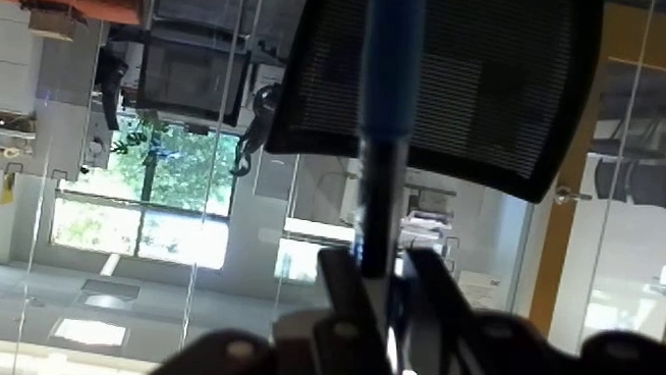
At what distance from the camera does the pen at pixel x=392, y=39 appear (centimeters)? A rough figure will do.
approx. 16 centimeters
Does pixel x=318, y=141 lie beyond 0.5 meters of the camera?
yes
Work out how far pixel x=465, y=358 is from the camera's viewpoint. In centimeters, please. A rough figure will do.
approx. 13 centimeters
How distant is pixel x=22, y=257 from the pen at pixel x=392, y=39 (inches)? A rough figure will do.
approx. 223 inches
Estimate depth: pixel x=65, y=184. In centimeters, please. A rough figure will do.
approx. 511 centimeters
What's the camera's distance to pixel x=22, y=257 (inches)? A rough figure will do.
approx. 209 inches
